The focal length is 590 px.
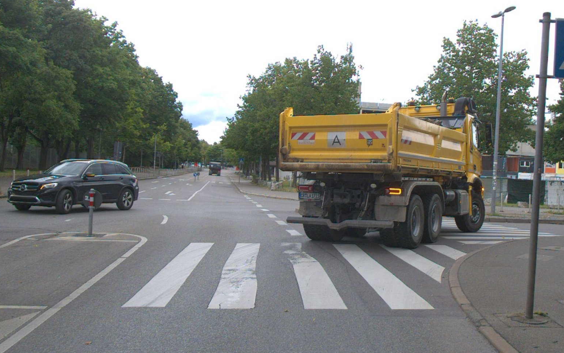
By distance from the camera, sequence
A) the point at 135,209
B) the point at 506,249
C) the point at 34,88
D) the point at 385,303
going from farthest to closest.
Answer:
the point at 34,88, the point at 135,209, the point at 506,249, the point at 385,303

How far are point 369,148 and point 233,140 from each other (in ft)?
164

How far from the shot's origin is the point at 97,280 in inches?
324

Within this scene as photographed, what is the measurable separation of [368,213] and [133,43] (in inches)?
1999

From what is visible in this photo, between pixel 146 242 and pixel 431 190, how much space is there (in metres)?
6.45

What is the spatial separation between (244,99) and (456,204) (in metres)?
46.0

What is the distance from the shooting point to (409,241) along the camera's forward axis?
455 inches

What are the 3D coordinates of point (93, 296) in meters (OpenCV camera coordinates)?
(-2.27, 1.37, 7.20)

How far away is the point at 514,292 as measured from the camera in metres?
7.23

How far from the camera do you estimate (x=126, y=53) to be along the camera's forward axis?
57256mm

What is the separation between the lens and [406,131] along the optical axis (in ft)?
36.5

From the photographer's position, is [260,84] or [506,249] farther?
[260,84]

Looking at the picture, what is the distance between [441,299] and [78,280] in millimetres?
4785

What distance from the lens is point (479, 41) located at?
1423 inches

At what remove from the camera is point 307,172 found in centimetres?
1242

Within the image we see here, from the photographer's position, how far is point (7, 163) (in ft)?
174

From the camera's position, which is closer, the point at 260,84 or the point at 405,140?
the point at 405,140

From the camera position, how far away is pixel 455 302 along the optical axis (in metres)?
6.93

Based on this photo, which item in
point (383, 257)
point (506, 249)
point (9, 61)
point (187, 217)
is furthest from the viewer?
point (9, 61)

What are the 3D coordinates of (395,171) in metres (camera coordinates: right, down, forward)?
(2.11, -0.09, 10.83)

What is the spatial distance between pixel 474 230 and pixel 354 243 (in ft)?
16.5

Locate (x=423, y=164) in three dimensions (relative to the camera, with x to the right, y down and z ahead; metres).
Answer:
(2.93, -0.23, 12.04)

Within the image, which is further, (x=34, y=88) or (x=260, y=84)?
(x=260, y=84)
